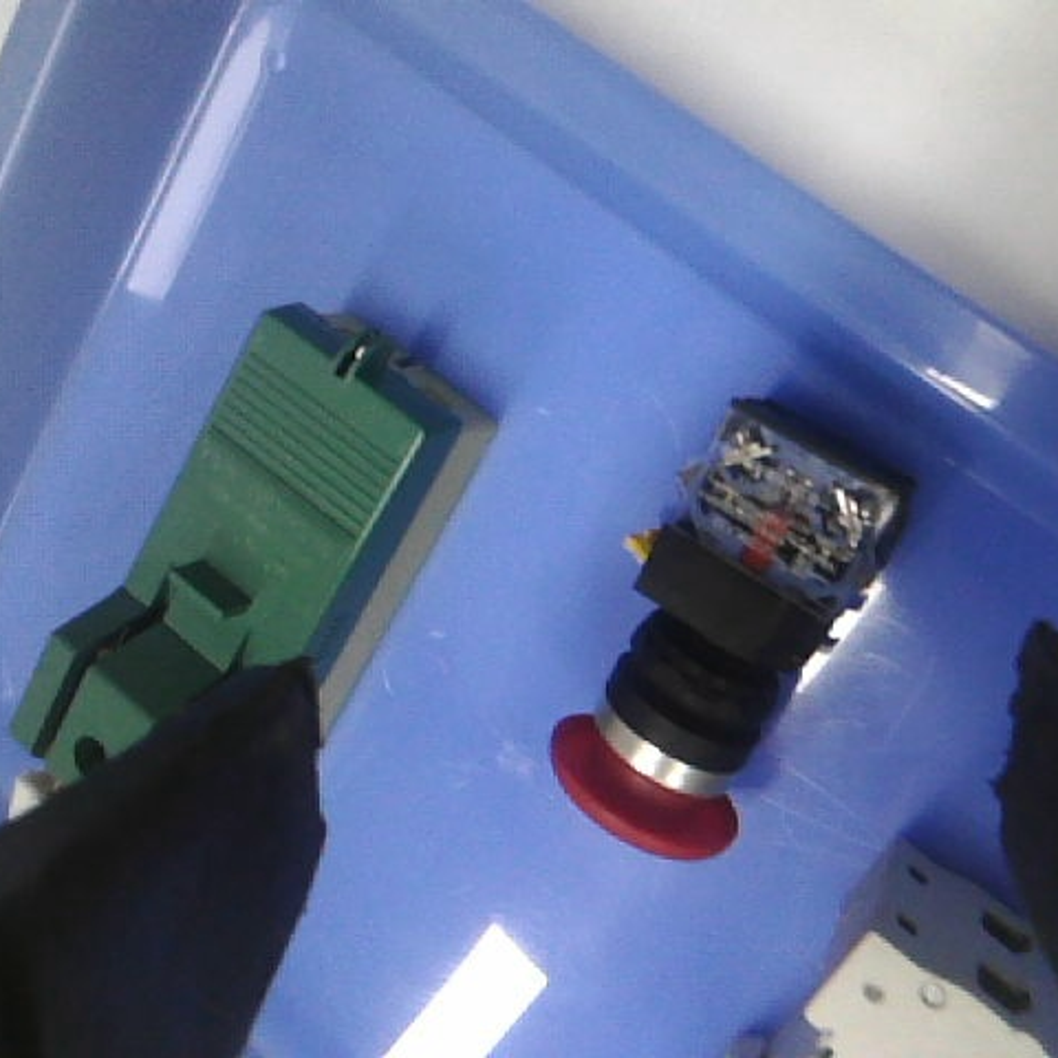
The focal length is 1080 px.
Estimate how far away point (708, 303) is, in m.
0.21
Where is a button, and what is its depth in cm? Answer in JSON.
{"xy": [721, 642], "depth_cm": 18.3}
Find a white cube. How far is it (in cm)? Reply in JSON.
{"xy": [920, 992], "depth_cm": 17.3}
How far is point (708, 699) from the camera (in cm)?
18.4
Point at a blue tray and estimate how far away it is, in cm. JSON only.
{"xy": [501, 177], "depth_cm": 22.0}
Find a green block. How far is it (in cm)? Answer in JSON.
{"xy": [258, 530], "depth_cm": 21.4}
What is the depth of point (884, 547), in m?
0.18
